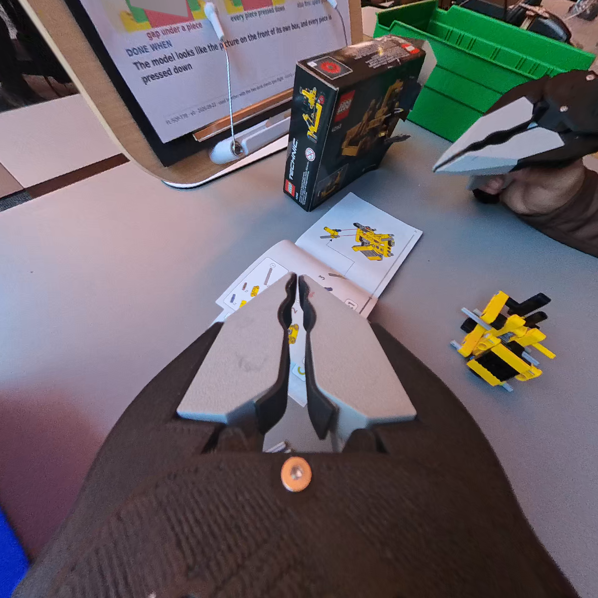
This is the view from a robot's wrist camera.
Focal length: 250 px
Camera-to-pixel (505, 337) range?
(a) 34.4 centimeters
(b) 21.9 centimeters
(b)
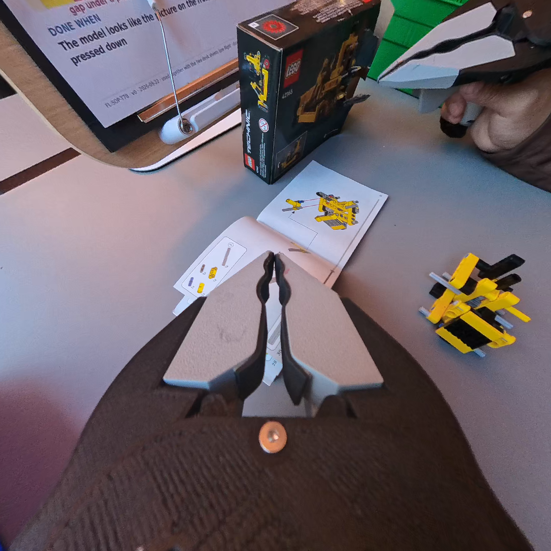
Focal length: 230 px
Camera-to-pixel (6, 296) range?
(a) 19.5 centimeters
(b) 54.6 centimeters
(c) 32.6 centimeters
(a)
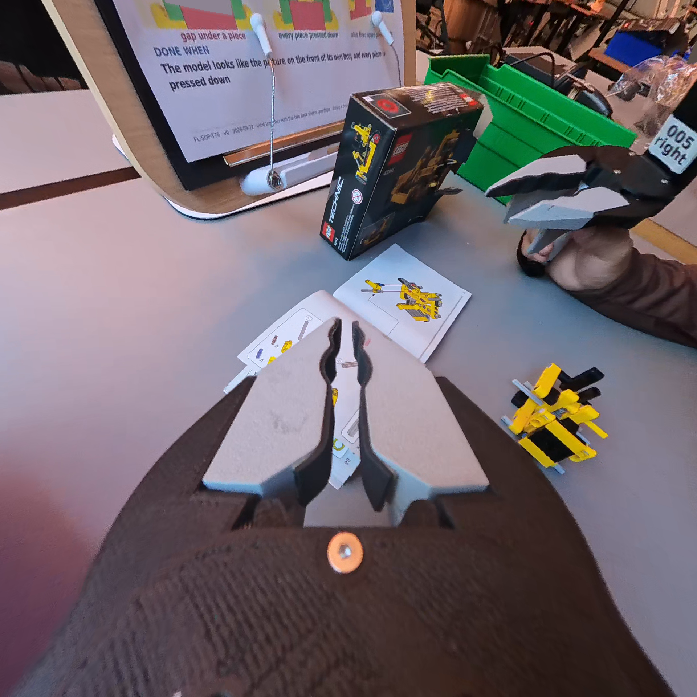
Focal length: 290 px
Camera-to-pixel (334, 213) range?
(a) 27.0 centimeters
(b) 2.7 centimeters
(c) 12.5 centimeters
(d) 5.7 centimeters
(a)
